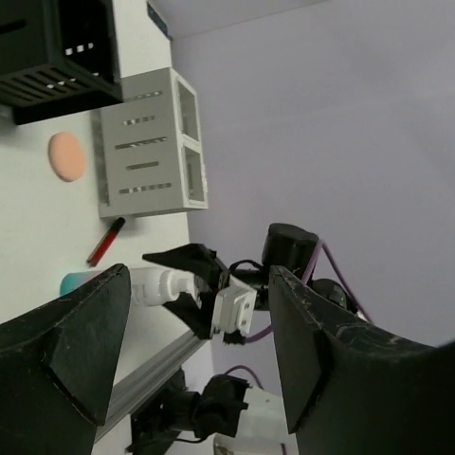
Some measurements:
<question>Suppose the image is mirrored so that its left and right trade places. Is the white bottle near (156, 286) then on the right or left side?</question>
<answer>right</answer>
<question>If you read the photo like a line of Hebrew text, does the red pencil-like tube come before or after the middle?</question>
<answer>after</answer>
